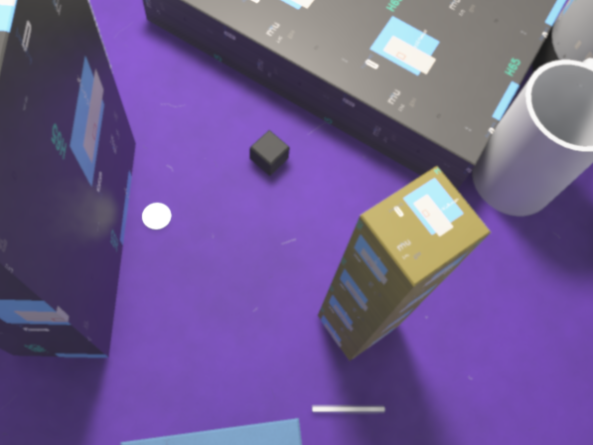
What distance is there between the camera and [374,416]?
431 mm

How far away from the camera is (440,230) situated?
279 millimetres

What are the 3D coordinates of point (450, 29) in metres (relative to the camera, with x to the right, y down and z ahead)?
(0.118, -0.148, 0.490)

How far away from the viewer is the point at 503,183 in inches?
18.25

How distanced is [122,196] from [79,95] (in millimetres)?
124

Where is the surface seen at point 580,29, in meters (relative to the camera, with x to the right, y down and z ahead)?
(0.211, -0.143, 0.469)

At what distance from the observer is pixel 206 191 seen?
0.483 m

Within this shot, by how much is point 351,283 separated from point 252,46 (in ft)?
0.725

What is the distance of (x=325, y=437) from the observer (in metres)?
0.424

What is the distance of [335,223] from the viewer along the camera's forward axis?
48.1 cm

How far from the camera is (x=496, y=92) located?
0.472 metres

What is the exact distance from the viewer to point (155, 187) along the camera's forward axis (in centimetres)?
48.1

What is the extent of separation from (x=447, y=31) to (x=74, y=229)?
313 millimetres

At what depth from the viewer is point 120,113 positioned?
436mm

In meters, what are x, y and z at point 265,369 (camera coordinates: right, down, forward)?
(-0.021, 0.099, 0.438)
